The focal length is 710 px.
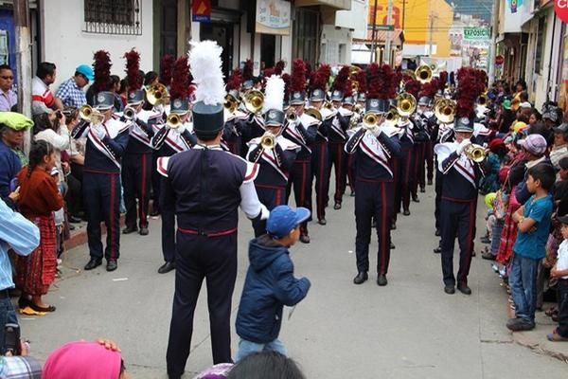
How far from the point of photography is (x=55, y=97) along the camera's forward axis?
11.2 m

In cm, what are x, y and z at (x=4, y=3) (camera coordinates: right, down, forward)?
(-423, -282, 1073)

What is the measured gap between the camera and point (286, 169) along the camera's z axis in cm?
837

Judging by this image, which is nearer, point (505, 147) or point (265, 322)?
point (265, 322)

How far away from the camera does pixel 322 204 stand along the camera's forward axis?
428 inches

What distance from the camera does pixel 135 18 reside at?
48.2 ft

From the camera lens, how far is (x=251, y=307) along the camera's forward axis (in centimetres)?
458

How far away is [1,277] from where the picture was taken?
4328 millimetres

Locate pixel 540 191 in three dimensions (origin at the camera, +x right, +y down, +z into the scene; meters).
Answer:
(2.32, 0.02, 6.42)

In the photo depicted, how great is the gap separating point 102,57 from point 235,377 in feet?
23.5

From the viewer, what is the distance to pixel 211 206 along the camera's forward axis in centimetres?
495

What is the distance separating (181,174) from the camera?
4984mm

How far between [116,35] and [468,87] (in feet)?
27.8

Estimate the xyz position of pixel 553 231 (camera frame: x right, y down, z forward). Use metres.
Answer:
(2.65, 0.41, 6.98)

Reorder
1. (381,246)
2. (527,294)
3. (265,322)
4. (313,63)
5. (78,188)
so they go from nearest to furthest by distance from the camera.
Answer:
1. (265,322)
2. (527,294)
3. (381,246)
4. (78,188)
5. (313,63)

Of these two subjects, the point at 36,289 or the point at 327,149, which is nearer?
the point at 36,289

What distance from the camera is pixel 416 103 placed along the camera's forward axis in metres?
12.0

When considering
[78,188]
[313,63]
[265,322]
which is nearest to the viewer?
[265,322]

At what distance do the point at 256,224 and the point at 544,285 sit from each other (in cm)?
310

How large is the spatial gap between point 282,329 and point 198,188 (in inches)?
81.5

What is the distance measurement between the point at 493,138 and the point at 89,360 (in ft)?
34.9

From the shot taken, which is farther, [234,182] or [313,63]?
[313,63]

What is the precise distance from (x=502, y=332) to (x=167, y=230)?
149 inches
